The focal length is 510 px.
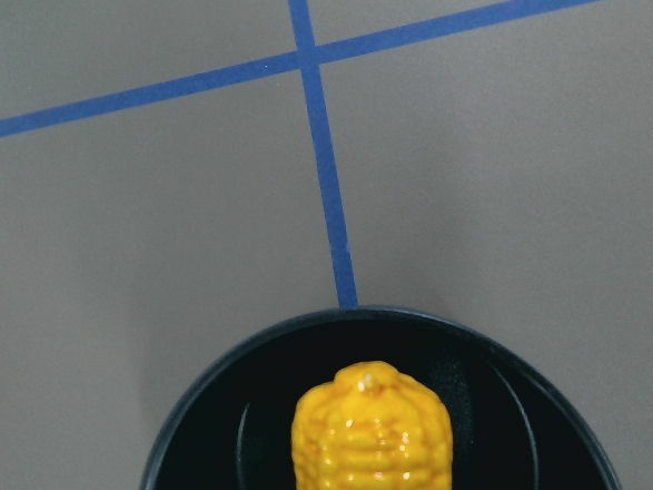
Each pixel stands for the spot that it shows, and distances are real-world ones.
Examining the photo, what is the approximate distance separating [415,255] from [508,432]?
98 mm

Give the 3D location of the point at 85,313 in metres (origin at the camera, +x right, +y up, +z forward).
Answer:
(-0.136, -0.039, 0.290)

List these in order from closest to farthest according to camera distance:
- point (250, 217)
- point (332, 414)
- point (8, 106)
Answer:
point (332, 414) → point (250, 217) → point (8, 106)

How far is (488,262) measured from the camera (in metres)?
0.259

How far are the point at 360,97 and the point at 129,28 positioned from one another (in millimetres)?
138

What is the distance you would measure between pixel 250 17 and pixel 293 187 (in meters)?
0.096

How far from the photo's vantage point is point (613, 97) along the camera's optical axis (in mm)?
251

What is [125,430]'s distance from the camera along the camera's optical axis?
285mm

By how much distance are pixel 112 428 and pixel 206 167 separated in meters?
0.154

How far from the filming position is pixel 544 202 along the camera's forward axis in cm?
25.5

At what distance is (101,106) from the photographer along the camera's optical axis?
292 mm

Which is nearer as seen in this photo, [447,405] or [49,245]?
[447,405]

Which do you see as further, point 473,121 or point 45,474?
point 45,474

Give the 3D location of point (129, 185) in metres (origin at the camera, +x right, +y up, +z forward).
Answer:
(-0.110, 0.033, 0.288)

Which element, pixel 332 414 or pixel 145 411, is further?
pixel 145 411

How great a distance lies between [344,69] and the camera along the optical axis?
272 millimetres

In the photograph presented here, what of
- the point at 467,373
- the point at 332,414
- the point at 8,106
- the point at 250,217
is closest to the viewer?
the point at 332,414

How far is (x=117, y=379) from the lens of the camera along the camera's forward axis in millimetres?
286

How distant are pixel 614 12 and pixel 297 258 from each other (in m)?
0.201

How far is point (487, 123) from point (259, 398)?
0.180 metres

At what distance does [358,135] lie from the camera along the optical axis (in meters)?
0.270

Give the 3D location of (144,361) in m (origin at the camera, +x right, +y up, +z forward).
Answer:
(-0.101, -0.064, 0.284)

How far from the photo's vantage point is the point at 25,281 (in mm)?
297
